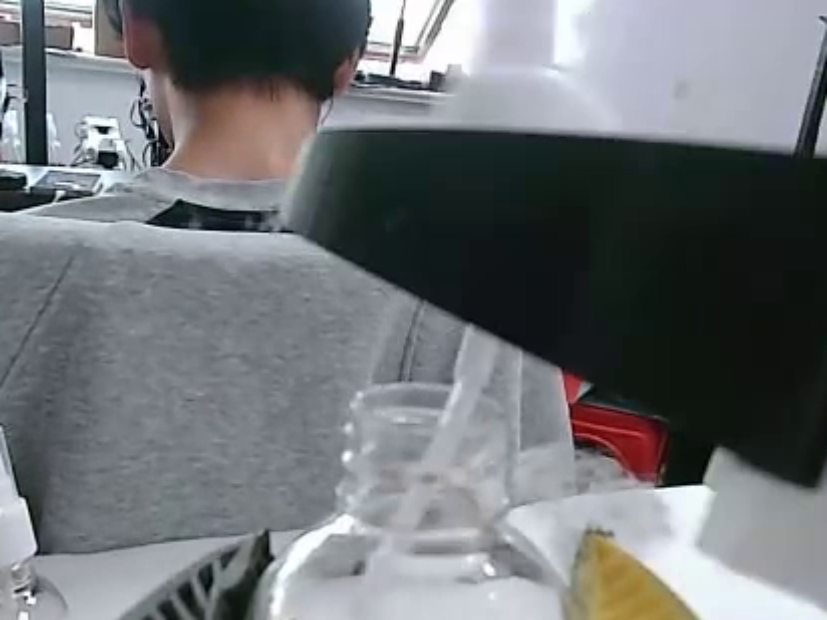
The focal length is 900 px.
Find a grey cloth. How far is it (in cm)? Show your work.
Location: (171, 376)
Endpoints: (91, 223), (91, 550)
Apparent span = 550 - 223 = 327 px
True span ≈ 17.7 cm
Depth = focal length × true span / apparent span = 900 × 17.7 / 327 = 48.7 cm
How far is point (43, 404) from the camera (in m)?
0.474
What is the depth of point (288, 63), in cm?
62.8
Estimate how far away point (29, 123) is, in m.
1.347
